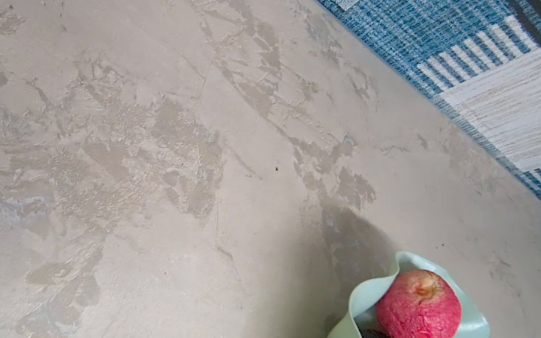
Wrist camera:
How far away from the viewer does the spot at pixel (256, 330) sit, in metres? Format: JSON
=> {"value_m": 0.327}
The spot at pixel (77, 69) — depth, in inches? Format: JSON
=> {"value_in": 10.7}
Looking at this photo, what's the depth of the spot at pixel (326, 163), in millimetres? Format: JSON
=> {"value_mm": 459}
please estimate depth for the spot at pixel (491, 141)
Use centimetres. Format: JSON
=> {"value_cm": 81.3}
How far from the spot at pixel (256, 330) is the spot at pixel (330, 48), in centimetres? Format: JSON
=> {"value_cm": 32.4}
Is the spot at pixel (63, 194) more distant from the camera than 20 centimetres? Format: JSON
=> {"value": true}
